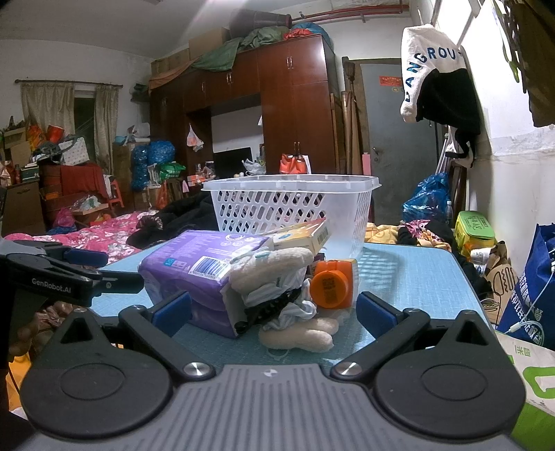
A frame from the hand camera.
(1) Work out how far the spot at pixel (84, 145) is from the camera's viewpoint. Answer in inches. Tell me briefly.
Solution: The camera is separated from the spot at pixel (84, 145) by 98.5in.
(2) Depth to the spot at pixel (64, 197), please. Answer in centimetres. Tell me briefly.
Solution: The distance between the lens and the spot at pixel (64, 197) is 223.3cm.
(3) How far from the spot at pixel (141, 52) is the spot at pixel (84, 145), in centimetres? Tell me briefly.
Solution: The distance from the spot at pixel (84, 145) to the spot at pixel (141, 52) is 200.7cm.
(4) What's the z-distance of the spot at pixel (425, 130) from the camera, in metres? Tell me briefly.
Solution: The estimated depth of the spot at pixel (425, 130) from the camera is 2.257m.
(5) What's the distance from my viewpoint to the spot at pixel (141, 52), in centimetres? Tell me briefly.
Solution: Seen from the camera, the spot at pixel (141, 52) lies at a depth of 313.7cm.
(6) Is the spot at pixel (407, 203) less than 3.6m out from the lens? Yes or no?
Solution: Yes
